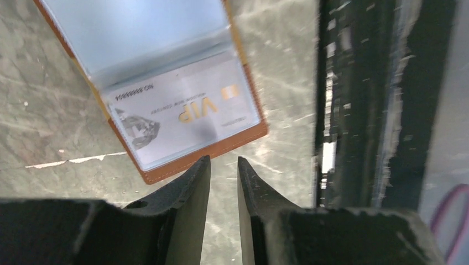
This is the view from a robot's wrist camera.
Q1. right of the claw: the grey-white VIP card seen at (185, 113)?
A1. no

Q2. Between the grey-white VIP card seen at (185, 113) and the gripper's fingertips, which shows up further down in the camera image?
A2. In the camera image, the gripper's fingertips appear further down.

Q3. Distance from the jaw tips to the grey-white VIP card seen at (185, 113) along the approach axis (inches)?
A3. The grey-white VIP card seen at (185, 113) is 1.4 inches ahead.

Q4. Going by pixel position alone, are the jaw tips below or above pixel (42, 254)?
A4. In the shot, the jaw tips are above pixel (42, 254).

